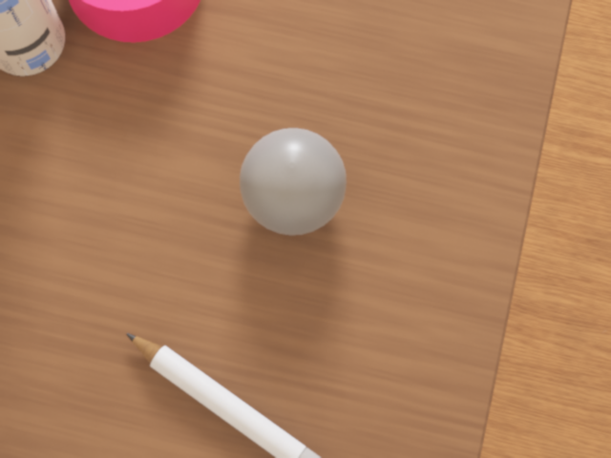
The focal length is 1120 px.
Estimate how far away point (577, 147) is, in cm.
170.8
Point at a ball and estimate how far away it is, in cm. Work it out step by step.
Pixel: (292, 181)
Opposite edges: (255, 144), (330, 219)
Apparent size = √((330 − 255)² + (219 − 144)²) = 106 px
Real size ≈ 6.5 cm
Distance = focal length × real size ÷ apparent size = 1120 × 6.5 ÷ 106 = 68.7 cm
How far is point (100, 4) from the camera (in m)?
0.715
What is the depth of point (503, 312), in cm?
71.1
